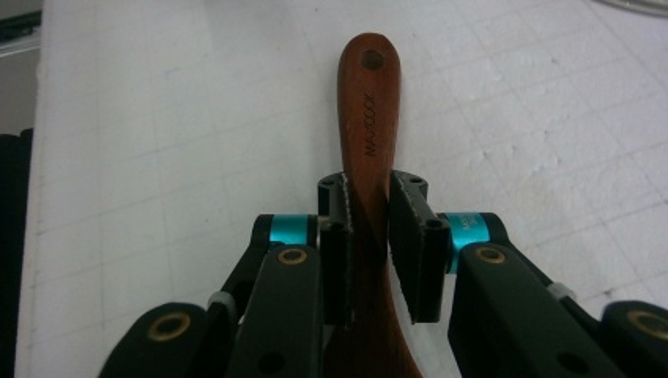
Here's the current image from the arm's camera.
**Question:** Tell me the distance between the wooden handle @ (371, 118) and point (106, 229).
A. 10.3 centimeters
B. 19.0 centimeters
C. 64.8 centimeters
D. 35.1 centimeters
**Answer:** A. 10.3 centimeters

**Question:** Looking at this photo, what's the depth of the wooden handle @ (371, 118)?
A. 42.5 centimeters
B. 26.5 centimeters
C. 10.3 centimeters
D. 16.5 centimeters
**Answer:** C. 10.3 centimeters

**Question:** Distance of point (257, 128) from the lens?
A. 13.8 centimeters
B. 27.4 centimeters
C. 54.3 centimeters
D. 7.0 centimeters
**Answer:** A. 13.8 centimeters

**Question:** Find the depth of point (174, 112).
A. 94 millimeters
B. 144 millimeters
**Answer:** B. 144 millimeters

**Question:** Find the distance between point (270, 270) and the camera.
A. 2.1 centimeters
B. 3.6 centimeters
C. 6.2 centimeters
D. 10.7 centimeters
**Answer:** C. 6.2 centimeters

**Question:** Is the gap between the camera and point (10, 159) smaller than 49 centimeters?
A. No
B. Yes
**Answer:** B. Yes

